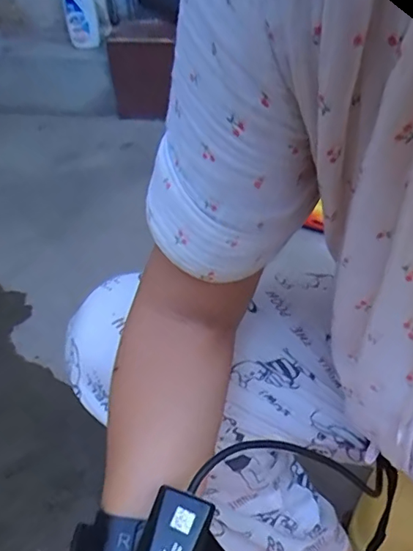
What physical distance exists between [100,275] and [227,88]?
3.084 ft

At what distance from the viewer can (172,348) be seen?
13.43 inches

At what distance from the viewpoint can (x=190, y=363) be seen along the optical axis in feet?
1.13

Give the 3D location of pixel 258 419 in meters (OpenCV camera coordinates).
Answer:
(0.042, 0.116, 0.420)

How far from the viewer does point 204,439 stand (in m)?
0.34

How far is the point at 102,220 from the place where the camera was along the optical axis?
1.23 meters

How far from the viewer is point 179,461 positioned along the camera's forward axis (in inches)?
12.95

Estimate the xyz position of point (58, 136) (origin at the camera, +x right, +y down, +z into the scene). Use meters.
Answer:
(-0.410, -0.382, 1.479)

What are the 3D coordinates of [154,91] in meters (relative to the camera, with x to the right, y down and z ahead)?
(-0.146, -0.510, 1.499)

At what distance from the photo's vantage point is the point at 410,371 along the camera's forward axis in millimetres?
260

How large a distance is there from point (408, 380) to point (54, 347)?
31.15 inches

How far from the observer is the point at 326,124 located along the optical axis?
229 millimetres

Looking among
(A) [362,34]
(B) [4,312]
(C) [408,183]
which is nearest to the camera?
(A) [362,34]

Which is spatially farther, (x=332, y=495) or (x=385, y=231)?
(x=332, y=495)

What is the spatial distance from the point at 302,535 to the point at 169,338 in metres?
0.33

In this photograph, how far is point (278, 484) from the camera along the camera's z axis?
51.2cm

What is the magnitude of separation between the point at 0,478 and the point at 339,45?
0.76 m

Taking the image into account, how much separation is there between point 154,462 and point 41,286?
80.6 centimetres

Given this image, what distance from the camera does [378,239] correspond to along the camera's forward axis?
248 mm

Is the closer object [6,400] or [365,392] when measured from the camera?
[365,392]

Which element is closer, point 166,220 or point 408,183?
point 408,183

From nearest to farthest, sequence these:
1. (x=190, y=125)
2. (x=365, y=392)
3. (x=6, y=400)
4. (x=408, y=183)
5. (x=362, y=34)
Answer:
(x=362, y=34), (x=408, y=183), (x=190, y=125), (x=365, y=392), (x=6, y=400)

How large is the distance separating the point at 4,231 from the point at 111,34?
631mm
